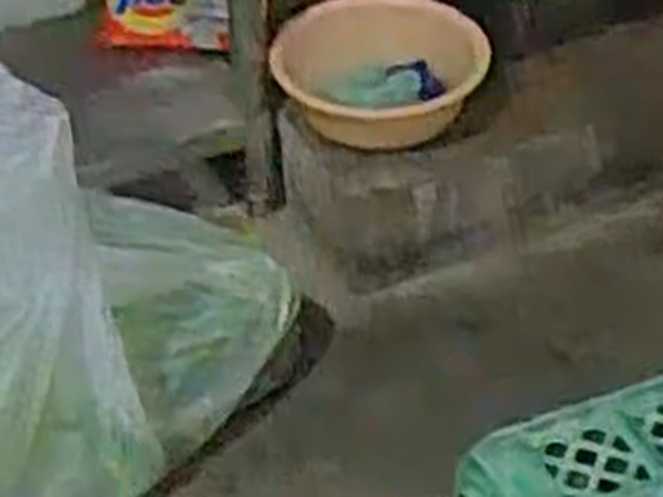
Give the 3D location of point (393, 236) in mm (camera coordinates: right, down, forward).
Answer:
(86, -16, 2011)

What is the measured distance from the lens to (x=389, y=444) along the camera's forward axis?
5.884ft

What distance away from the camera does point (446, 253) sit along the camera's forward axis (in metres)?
2.016

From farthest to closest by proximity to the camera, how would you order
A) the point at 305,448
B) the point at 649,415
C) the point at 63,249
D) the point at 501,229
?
the point at 501,229
the point at 305,448
the point at 63,249
the point at 649,415

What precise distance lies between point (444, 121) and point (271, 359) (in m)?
0.421

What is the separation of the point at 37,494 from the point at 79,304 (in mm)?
252

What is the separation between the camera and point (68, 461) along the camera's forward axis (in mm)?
1595

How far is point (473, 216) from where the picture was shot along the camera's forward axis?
2006mm

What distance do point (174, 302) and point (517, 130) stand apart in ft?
1.920

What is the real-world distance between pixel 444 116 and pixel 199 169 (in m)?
0.393

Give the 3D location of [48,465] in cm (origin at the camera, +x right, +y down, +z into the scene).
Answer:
(-30.7, 23.5, 160.3)

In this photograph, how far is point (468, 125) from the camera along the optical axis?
79.83 inches

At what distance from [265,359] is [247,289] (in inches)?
3.52

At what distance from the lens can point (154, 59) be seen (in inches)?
83.26

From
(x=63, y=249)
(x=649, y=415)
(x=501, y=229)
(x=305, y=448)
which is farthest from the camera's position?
(x=501, y=229)

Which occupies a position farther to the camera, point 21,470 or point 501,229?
point 501,229

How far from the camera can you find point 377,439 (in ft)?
5.920

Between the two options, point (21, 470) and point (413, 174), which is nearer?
point (21, 470)

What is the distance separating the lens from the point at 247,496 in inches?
69.69

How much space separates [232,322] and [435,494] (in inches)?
12.47

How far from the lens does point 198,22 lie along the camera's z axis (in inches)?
80.51

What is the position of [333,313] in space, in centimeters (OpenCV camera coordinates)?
(0.3, 9.2, 208.2)
